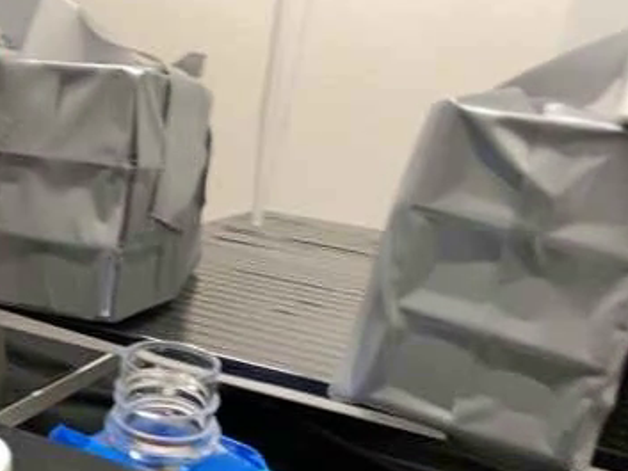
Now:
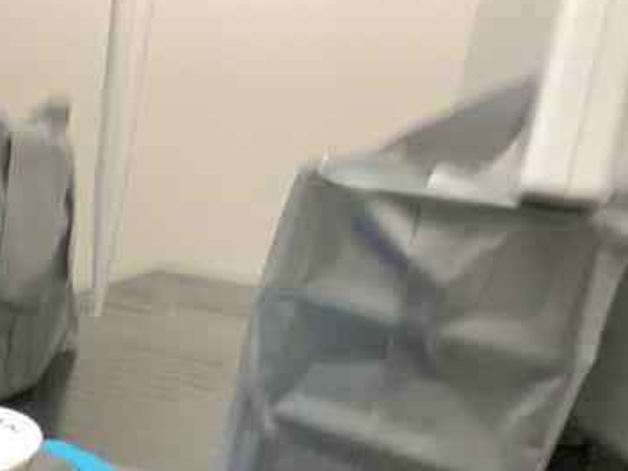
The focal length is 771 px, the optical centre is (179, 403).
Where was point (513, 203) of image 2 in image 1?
[616, 127]
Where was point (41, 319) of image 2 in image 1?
[183, 240]
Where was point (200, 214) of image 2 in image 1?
[295, 156]
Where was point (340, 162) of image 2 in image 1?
[469, 97]
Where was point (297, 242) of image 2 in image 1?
[430, 163]
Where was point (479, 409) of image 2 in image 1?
[576, 300]
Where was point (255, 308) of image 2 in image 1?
[390, 218]
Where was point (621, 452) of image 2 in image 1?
out of view
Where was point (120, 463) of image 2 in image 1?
[249, 357]
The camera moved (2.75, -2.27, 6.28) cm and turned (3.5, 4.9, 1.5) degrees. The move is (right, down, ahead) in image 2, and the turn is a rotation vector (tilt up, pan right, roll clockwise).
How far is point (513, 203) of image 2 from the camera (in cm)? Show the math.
Match in image 1: (616, 127)
Lens distortion: too large to triangulate
Estimated depth ≈ 19.2 cm
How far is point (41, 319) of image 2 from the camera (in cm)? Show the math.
Match in image 1: (183, 240)
Lens distortion: small
Corrected for the turn = (183, 240) rotated by (-3.5, -4.9, -1.5) degrees = (114, 289)
Parallax in x = 114 − 41 = 73 px
Pixels from centre = 114 − 179 = -65 px
Depth = (focal length × move right − pixels from centre × move ahead) ÷ parallax = (771 × 2.75 − (-65) × 6.28) ÷ 73 = (2120.25 − (-408.2)) ÷ 73 = 2528.45 ÷ 73 = 34.6 cm
